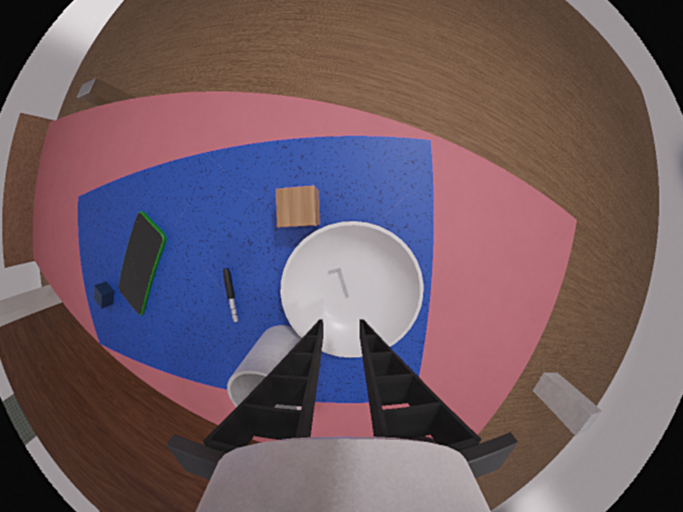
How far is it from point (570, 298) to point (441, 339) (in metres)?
1.812

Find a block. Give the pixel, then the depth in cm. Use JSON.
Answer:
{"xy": [103, 295], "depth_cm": 23.2}

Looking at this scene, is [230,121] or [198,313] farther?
[198,313]

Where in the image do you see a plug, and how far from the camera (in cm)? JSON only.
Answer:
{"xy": [230, 292], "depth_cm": 23.8}

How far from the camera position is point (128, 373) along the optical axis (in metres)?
0.444

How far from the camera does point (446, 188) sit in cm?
22.3

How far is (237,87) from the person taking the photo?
3.180 ft

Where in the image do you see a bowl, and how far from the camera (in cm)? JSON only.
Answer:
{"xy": [367, 280], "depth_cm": 23.5}

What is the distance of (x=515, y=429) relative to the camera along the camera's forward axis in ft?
4.203

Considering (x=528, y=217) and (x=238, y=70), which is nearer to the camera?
(x=528, y=217)

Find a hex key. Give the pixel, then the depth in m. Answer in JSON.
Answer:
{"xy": [342, 280], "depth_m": 0.233}

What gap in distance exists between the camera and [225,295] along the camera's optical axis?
0.248 meters

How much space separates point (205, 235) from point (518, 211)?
0.382 m

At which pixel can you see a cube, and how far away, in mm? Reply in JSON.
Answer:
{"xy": [297, 207], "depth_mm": 196}

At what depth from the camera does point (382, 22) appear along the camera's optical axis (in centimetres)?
87.2

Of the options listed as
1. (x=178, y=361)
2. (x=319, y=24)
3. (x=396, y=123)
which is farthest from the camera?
(x=319, y=24)

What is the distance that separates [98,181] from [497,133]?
161.4 centimetres

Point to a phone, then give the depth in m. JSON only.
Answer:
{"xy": [141, 261], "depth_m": 0.238}

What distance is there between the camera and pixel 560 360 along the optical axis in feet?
3.817

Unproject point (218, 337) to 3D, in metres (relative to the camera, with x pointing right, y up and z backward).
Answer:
(-0.159, -0.106, -0.257)

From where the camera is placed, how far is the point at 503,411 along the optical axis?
1235 mm

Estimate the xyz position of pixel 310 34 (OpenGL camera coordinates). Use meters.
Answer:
(-0.184, 1.313, -0.905)

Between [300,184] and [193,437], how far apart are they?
0.677m
